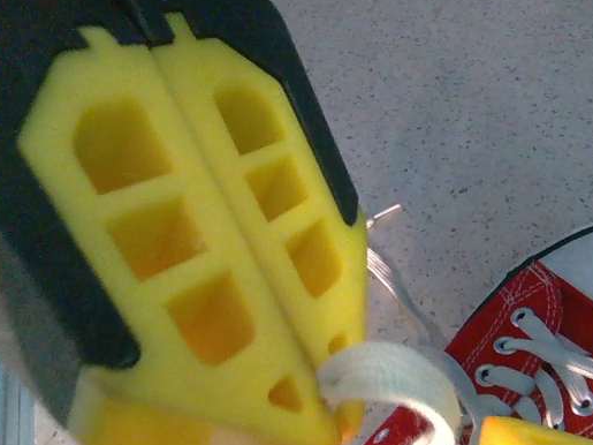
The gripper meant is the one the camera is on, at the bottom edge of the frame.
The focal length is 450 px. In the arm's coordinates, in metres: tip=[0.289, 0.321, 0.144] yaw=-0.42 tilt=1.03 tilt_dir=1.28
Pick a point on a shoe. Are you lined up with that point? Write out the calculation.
Shoe: pixel (576, 339)
Going straight down, the gripper lands at: (342, 440)
Gap right in the image: about 0.078 m
Gap up in the image: about 0.053 m
Image right, in the arm's axes = (cos(yaw), sin(yaw)) = (cos(-0.42), sin(-0.42)) = (0.913, -0.408)
Image up, in the arm's axes = (-sin(yaw), cos(yaw)) = (0.408, 0.913)
Move = gap right * image right + gap up * image up = 0.078 * (0.913, -0.408) + 0.053 * (0.408, 0.913) = (0.093, 0.017) m
Goal = tip + move = (0.289, 0.321) + (0.093, 0.017) = (0.382, 0.338) m
Length of the move = sqrt(0.093^2 + 0.017^2) = 0.095 m
Lined up (within 0.02 m)? 0.095 >= 0.02, so no
